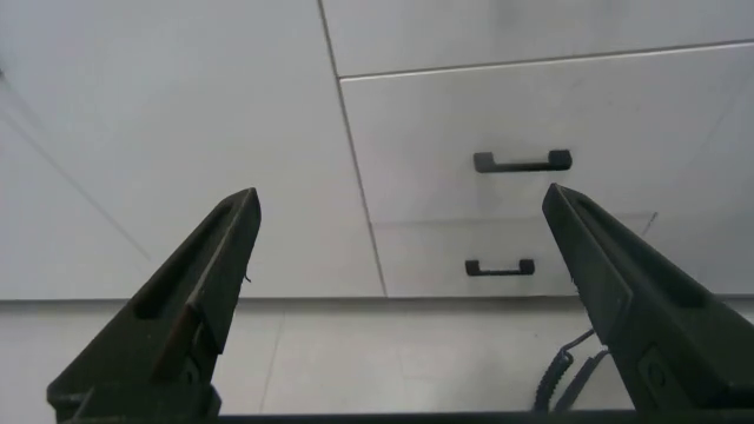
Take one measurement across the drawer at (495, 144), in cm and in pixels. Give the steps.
True size ≈ 36.6 cm
Edge pixels: (357, 157), (714, 126)
Size in pixels = sqrt((714 - 357)^2 + (157 - 126)^2) = 358 px
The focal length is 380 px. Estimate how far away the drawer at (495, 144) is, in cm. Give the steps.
Depth = focal length * true size / size in pixels = 380 * 36.6 / 358 = 38.8 cm
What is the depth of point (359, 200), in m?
0.462
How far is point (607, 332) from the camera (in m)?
0.093
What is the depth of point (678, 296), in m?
0.081
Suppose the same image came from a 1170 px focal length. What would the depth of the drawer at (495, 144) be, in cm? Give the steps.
Depth = focal length * true size / size in pixels = 1170 * 36.6 / 358 = 119.6 cm
